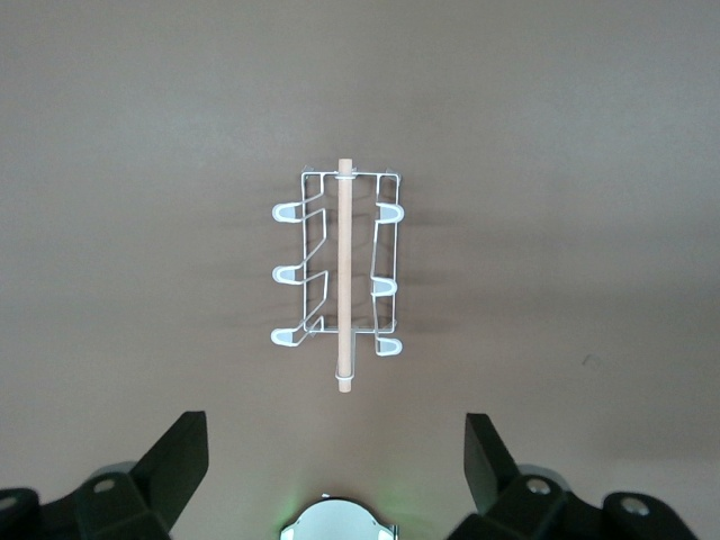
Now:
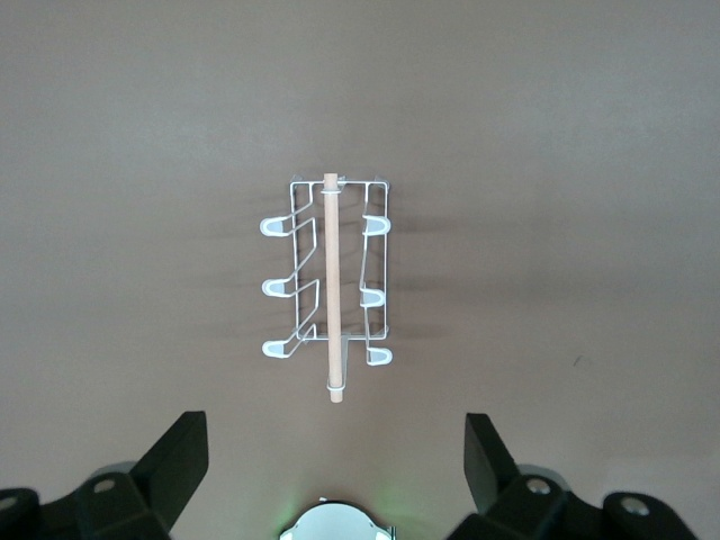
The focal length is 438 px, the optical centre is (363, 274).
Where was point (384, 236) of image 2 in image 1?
[394, 227]
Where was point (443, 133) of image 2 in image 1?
[456, 126]
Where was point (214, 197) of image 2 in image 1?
[224, 186]
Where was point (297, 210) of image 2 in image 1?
[308, 200]
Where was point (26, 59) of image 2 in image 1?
[41, 43]
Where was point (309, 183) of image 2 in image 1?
[321, 174]
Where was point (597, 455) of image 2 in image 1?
[605, 456]
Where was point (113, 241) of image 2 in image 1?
[121, 228]
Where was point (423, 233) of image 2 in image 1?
[433, 226]
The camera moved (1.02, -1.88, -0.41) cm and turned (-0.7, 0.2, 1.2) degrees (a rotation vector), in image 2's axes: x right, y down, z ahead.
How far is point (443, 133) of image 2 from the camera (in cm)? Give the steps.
Same point in image 1: (456, 126)
Lens distortion: small
Corrected for the turn = (456, 126) rotated by (0.7, -0.2, -1.2) degrees = (452, 118)
Shift in y = 118 - 133 = -15 px
Pixels from centre = 118 - 274 = -156 px
Depth = (focal length * move down - pixels from centre * move ahead) / shift = (438 * (-1.88) - (-156) * (-0.41)) / (-15) = (-823.44 - 63.96) / (-15) = -887.4 / (-15) = 59.2 cm
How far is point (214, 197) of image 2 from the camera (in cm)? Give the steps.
Same point in image 1: (224, 186)
Lens distortion: small
Corrected for the turn = (224, 186) rotated by (0.7, -0.2, -1.2) degrees = (220, 183)
Shift in y = 183 - 197 = -14 px
Pixels from centre = 183 - 274 = -91 px
Depth = (focal length * move down - pixels from centre * move ahead) / shift = (438 * (-1.88) - (-91) * (-0.41)) / (-14) = (-823.44 - 37.31) / (-14) = -860.75 / (-14) = 61.5 cm
